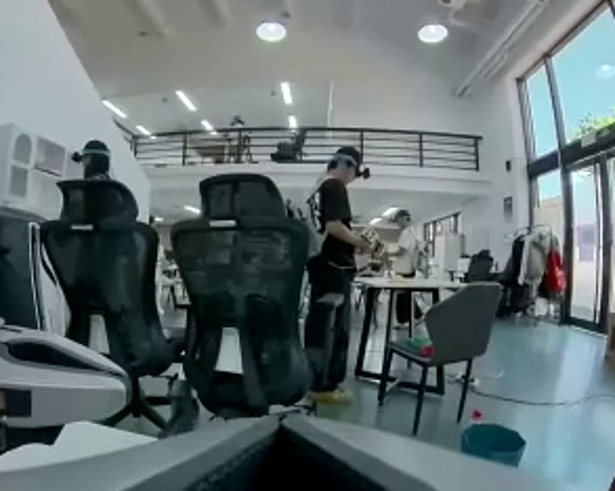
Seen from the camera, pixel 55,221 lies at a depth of 1.0 meters.
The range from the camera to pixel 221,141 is 6.2 meters.
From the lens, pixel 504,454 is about 0.8 meters away.
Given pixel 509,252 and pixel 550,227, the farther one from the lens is pixel 509,252.
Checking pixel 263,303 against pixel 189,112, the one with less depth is pixel 263,303.
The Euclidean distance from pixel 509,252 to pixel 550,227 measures 0.9 meters.
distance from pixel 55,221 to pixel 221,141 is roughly 5.7 meters
